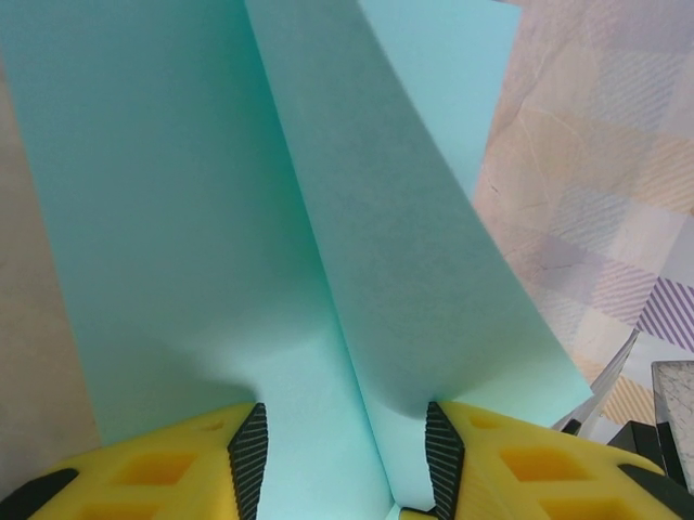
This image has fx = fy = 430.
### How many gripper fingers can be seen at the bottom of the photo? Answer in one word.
Two

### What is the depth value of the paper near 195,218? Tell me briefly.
I'd estimate 0.065 m.

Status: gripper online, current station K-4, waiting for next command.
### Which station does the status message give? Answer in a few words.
Station K-4

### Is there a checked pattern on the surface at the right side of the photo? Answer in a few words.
Yes, there is.

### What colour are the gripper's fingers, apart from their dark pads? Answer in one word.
Yellow

